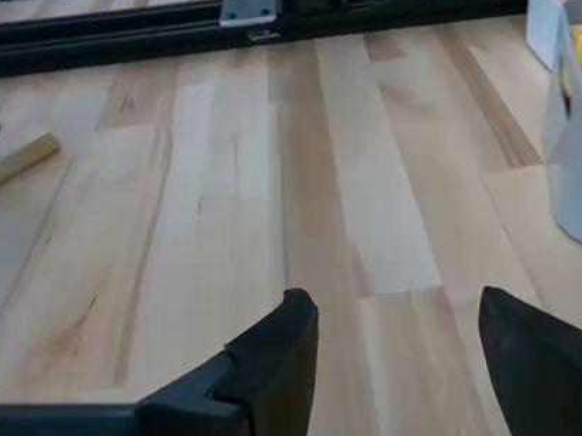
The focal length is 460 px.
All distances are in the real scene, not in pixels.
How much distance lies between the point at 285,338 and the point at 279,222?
19.7cm

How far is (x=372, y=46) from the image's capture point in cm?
41.3

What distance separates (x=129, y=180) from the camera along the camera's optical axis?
1.066 feet

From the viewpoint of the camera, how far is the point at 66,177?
1.107 feet

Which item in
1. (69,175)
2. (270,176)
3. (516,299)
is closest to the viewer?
(516,299)

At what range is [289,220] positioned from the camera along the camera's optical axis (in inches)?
10.84

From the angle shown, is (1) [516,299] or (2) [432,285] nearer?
(1) [516,299]

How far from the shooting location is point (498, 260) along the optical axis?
230 millimetres

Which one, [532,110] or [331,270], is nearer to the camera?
[331,270]

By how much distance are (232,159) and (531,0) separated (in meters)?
0.27

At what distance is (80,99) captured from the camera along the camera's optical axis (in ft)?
1.36

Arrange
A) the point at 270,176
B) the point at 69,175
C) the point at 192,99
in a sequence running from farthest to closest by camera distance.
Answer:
the point at 192,99 → the point at 69,175 → the point at 270,176

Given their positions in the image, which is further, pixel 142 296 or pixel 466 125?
pixel 466 125

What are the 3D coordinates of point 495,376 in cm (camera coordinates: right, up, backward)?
(4.3, -3.3, -9.0)

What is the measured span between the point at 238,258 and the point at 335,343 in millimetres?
77

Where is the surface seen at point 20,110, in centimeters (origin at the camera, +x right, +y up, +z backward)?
(-21.8, 8.7, -41.3)

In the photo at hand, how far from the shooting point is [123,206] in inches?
12.07

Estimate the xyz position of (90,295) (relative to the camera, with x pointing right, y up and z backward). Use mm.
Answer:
(-104, -41, -259)

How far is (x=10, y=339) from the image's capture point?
0.25m

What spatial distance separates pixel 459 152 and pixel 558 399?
0.25 m

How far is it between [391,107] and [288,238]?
0.470 feet

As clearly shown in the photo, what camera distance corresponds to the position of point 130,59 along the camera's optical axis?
17.70 inches

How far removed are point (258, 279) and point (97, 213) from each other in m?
0.12
